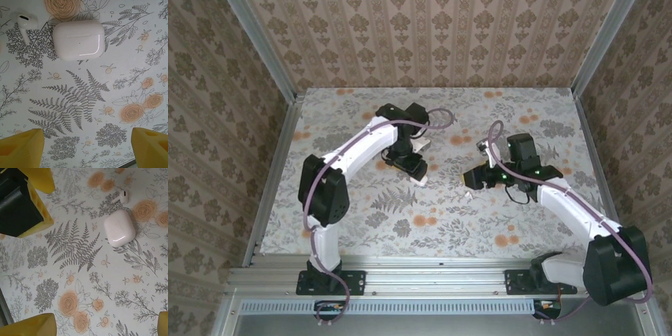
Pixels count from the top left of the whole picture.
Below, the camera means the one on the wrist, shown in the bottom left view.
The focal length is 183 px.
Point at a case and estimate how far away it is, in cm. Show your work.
Pixel: (119, 228)
Edges: (105, 233), (132, 223)
Size in pixels = √((132 - 105)² + (233 - 223)²) = 29 px
Actual size ≈ 4.5 cm
Distance from the camera = focal length × actual size / size in pixels = 183 × 4.5 / 29 = 28.4 cm
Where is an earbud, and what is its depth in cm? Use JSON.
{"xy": [121, 196], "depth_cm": 30.8}
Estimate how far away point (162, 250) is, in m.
0.252
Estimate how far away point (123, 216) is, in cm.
28.3
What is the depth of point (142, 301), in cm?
24.1
